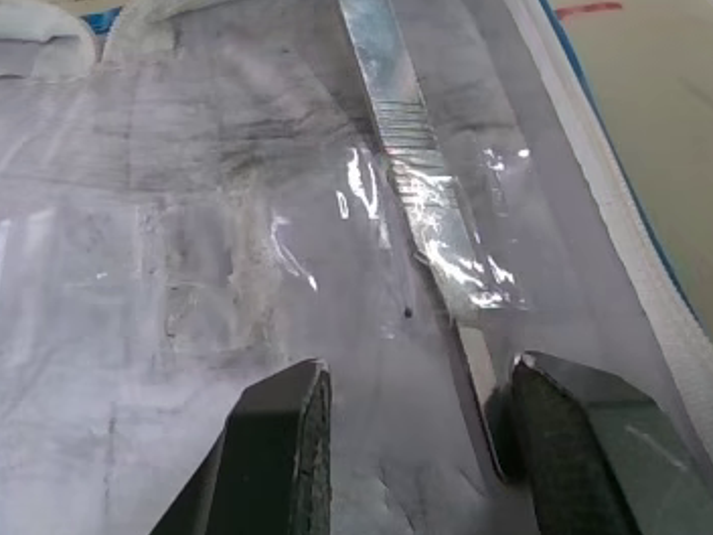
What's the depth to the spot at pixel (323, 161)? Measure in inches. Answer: approximately 5.1 inches
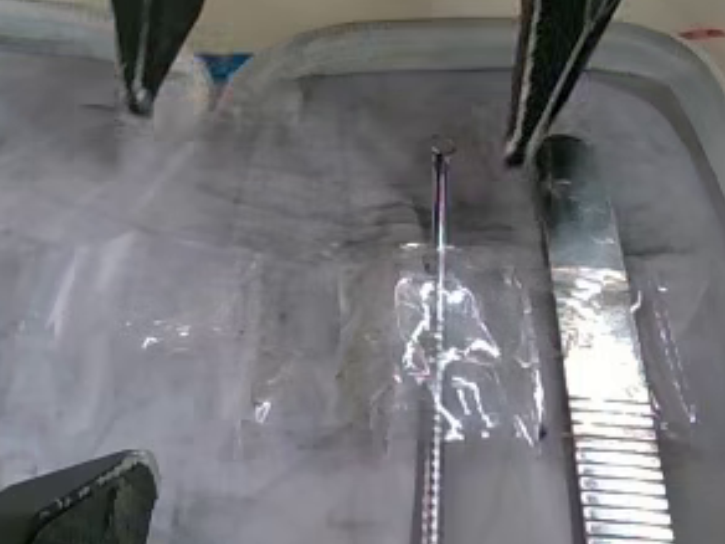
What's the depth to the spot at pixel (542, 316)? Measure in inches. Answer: approximately 4.7 inches
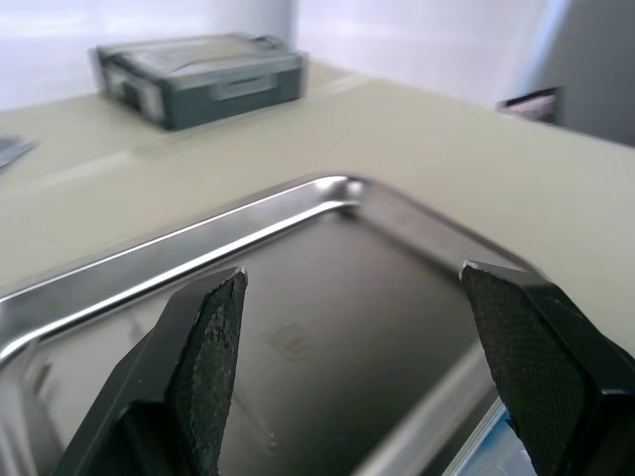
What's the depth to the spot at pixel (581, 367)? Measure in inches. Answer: approximately 2.4 inches
